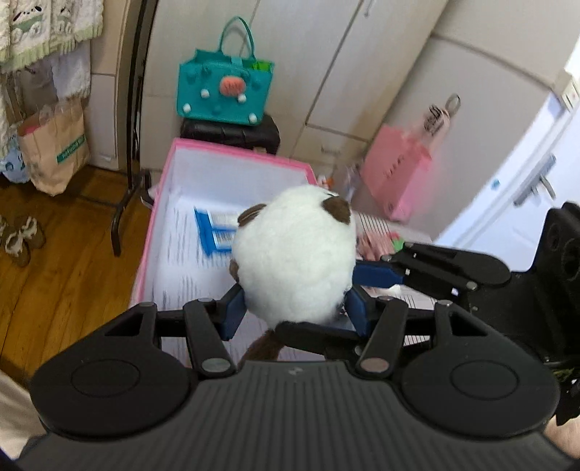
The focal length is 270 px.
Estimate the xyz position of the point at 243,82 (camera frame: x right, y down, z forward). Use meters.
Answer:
(-0.153, -0.435, 0.739)

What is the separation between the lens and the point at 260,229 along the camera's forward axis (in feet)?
0.412

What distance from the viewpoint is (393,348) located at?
6.4cm

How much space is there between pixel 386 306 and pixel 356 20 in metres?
1.078

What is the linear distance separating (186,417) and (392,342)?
5.6cm

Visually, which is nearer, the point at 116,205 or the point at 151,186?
the point at 116,205

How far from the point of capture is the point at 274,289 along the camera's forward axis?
125mm

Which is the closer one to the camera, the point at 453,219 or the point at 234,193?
the point at 234,193

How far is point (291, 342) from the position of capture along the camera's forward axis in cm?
12.5

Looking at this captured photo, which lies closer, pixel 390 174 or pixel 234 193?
pixel 234 193

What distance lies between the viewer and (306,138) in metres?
1.187

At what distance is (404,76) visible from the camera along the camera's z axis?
99.6cm

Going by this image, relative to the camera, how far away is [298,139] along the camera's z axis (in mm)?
1184

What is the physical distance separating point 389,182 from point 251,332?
32.20 inches

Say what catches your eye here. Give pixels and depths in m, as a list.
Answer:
- white plush toy (295, 257): 0.121 m
- wooden floor (65, 261): 0.813 m
- open pink box (232, 159): 0.365 m

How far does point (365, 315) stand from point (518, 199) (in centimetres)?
88.7

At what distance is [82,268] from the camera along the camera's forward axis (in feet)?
2.744

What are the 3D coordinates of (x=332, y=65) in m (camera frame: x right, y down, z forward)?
(0.156, -0.630, 0.933)
